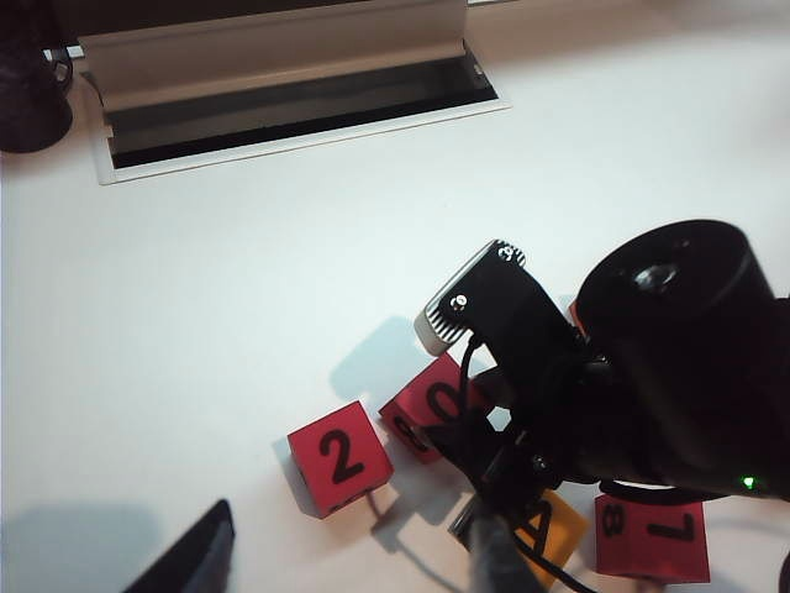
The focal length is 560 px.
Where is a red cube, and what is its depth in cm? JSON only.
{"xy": [338, 454], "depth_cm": 34.7}
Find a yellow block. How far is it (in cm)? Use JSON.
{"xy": [558, 528], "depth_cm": 34.5}
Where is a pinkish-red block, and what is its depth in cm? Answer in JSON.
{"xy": [426, 402], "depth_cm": 36.7}
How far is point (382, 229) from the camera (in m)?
0.491
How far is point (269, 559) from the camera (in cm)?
36.1
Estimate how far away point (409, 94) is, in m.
0.573
